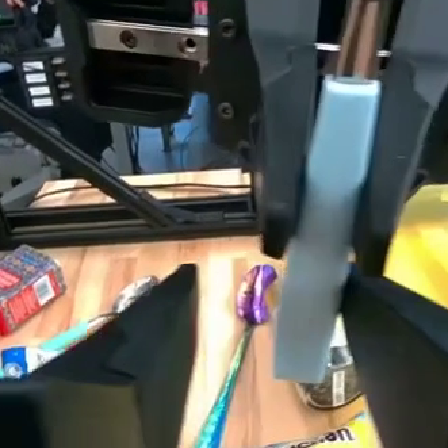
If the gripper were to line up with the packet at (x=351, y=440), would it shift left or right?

My answer: right.

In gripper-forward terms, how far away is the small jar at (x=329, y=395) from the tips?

Estimated 17.4 centimetres.

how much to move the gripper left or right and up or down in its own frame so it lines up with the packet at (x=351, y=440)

Aligning the claw with the packet at (x=351, y=440) in gripper coordinates takes 6.5 centimetres to the right and 18.6 centimetres down.

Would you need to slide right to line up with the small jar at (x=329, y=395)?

Yes

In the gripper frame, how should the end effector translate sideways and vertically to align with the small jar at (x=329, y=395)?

The gripper should go 6.2 centimetres to the right and 19.8 centimetres down.

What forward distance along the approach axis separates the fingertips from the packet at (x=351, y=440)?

Roughly 12.1 centimetres.

